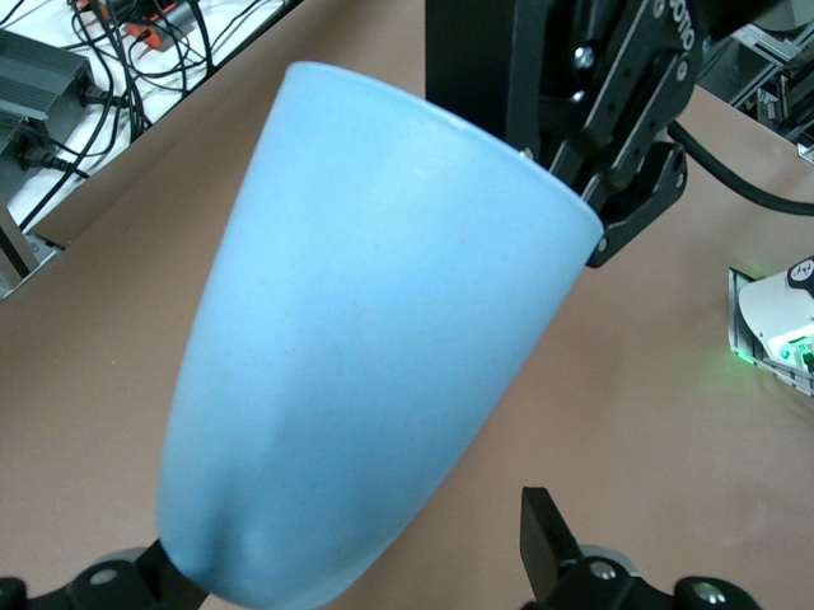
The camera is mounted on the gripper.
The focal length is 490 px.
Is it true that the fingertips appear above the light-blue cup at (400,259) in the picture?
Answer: No.
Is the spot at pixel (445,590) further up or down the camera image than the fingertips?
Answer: In the camera image, the spot at pixel (445,590) appears further down.
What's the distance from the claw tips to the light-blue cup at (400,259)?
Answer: The fingertips are 114 mm from the light-blue cup at (400,259).
